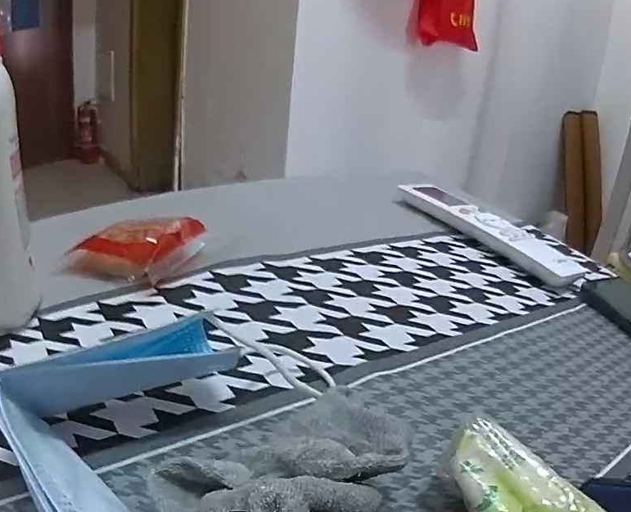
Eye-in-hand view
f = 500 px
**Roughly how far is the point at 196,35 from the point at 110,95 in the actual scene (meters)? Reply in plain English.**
They're about 1.46 meters apart.

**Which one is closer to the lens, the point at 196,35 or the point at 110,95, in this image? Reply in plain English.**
The closer one is the point at 196,35.

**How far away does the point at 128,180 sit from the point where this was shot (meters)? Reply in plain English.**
I'd estimate 2.82 meters.

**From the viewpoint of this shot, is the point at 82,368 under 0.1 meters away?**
No.

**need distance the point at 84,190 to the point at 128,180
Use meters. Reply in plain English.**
About 0.27 meters.

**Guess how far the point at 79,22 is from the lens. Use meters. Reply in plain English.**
Roughly 3.04 meters.

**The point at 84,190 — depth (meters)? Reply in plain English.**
Roughly 2.76 meters from the viewpoint.

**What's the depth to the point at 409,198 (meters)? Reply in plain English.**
Roughly 0.47 meters.

